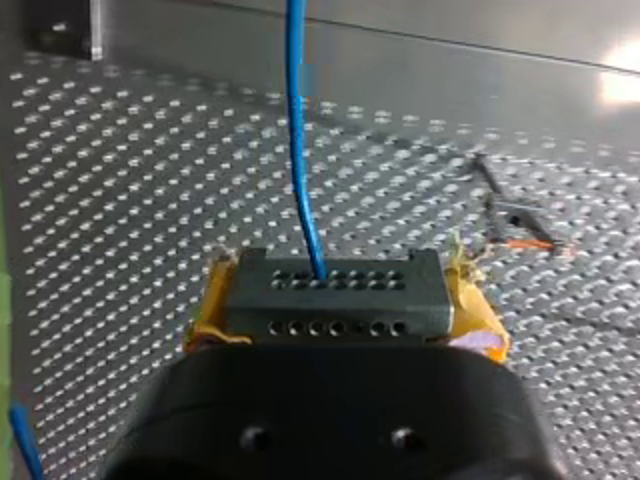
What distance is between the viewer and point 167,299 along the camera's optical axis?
1.662 ft

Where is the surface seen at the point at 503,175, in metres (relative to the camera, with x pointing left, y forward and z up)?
(-0.135, 0.438, 0.048)

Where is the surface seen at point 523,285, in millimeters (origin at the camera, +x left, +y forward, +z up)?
(-160, 467, -35)

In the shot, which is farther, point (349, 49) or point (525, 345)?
point (525, 345)

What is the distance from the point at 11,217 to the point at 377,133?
302 millimetres

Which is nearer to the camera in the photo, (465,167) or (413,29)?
(413,29)

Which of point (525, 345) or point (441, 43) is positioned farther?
point (525, 345)

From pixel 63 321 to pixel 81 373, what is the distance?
0.176 feet

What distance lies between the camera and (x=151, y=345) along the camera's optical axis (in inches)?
20.67

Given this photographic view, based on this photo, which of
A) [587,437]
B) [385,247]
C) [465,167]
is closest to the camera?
[465,167]

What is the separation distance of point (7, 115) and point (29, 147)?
0.089 feet

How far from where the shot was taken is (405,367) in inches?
3.27

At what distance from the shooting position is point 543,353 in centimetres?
48.7

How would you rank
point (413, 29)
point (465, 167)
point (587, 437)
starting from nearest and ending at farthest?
point (413, 29) → point (465, 167) → point (587, 437)

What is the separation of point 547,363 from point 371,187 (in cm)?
20.9

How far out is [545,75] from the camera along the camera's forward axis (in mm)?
409

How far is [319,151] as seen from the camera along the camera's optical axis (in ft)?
1.46

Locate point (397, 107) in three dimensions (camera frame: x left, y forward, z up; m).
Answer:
(-0.055, 0.428, 0.095)

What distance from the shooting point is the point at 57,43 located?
0.43 m

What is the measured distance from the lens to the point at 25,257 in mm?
505

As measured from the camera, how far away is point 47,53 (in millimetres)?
433

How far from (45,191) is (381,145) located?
0.27 meters

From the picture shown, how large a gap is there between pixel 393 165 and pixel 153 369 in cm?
27.9
